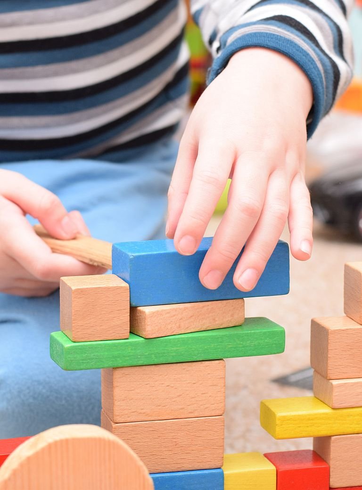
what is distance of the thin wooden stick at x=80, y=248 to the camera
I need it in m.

0.548m.

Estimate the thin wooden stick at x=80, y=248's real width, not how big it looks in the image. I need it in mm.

14mm.

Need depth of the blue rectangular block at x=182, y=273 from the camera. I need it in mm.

451mm.

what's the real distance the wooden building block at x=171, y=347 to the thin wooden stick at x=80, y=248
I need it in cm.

12.2cm.

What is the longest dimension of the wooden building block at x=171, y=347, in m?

0.108m.

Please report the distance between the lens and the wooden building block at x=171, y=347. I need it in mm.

448mm.

